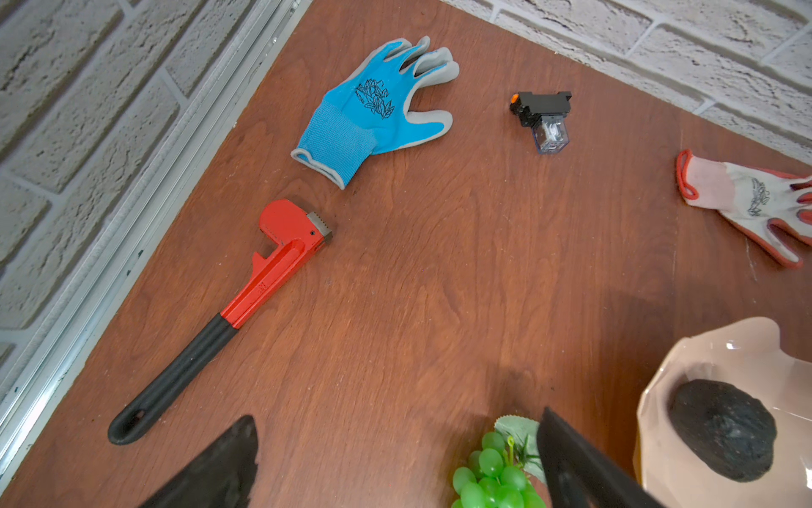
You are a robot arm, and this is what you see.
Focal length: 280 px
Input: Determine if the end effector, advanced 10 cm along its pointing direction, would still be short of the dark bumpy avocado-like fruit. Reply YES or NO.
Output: NO
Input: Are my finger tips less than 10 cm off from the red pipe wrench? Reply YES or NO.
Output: NO
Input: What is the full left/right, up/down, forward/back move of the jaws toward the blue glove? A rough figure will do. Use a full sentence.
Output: Along the gripper's own axes, the blue glove is offset from the fingertips by 4 cm left, 7 cm up and 28 cm forward.
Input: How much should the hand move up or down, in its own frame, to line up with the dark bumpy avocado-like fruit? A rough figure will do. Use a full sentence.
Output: In the tool frame, the up-or-down offset from the tool line to the dark bumpy avocado-like fruit is 12 cm down.
